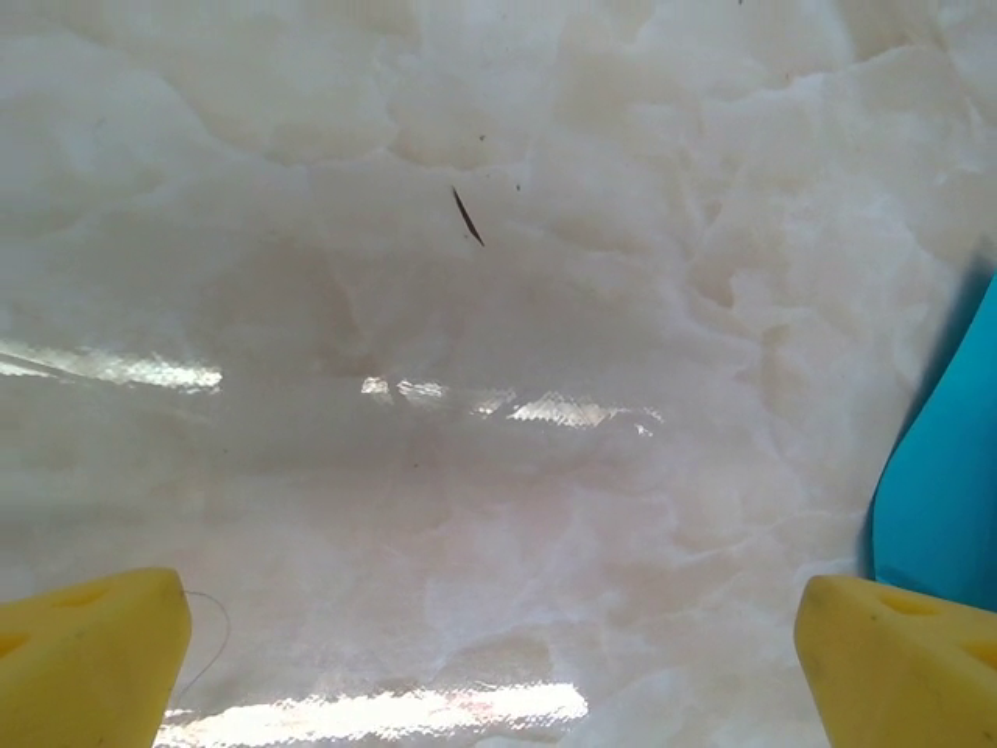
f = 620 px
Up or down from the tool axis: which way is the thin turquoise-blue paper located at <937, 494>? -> down
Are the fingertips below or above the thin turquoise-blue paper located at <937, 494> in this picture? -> below
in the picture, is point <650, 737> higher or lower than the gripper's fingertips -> lower
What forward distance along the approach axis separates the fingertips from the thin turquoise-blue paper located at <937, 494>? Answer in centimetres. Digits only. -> 6.7
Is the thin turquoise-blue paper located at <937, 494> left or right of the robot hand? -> right
